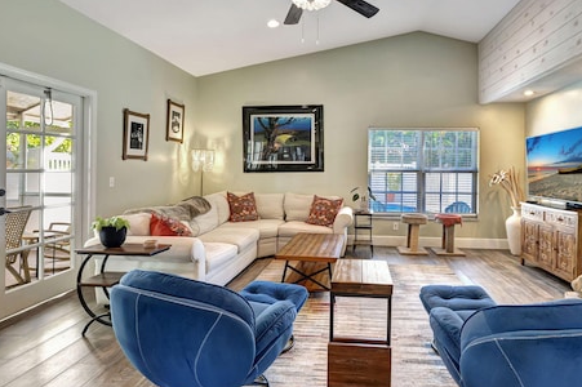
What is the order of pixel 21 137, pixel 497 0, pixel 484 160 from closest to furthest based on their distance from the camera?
pixel 21 137 < pixel 497 0 < pixel 484 160

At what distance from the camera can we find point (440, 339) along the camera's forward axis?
68.0 inches

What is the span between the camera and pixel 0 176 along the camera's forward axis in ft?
10.7

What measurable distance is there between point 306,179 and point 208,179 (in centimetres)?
173

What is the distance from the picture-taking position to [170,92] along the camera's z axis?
17.9ft

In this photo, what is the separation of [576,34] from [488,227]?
11.0 feet

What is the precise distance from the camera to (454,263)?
471 centimetres

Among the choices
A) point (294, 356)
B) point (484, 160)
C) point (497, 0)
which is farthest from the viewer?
point (484, 160)

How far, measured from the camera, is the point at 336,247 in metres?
3.69

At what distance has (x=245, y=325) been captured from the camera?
63.1 inches

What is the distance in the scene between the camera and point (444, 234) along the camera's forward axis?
17.2 feet

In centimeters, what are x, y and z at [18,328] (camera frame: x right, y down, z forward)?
(-212, 106, 318)

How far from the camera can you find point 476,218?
5536mm

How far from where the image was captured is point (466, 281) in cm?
393

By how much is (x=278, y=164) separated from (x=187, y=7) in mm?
2850

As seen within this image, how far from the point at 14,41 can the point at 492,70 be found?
555 centimetres

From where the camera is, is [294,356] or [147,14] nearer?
[294,356]

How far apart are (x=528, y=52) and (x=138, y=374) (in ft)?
16.0

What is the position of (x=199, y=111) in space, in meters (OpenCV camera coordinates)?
(-1.54, -1.43, 6.37)

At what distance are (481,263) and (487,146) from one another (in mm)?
2015

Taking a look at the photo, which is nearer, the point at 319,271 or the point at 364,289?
the point at 364,289

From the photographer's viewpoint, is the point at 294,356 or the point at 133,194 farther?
the point at 133,194

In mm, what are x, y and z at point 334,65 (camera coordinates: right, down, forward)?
(762, -2175, 5870)
